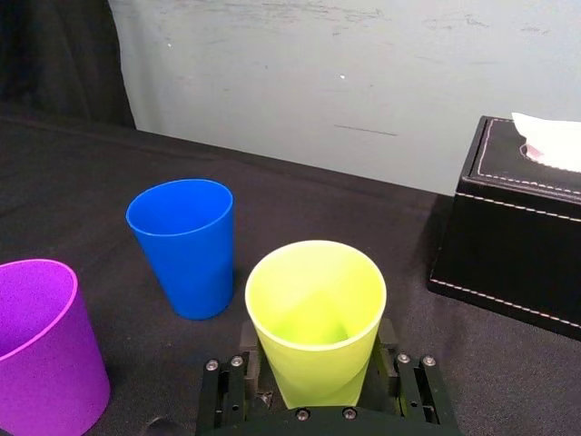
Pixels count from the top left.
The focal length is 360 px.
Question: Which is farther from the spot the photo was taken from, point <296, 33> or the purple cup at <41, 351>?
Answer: Farther: point <296, 33>

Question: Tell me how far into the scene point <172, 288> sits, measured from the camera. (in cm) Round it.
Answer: 23 centimeters or so.

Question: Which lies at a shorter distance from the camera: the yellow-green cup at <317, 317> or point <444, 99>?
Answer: The yellow-green cup at <317, 317> sits closer.

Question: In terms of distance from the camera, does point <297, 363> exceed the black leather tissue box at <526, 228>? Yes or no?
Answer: no

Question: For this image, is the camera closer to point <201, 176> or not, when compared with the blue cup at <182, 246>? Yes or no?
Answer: no

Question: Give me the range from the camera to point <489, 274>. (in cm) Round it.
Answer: Its depth is about 24 centimeters.

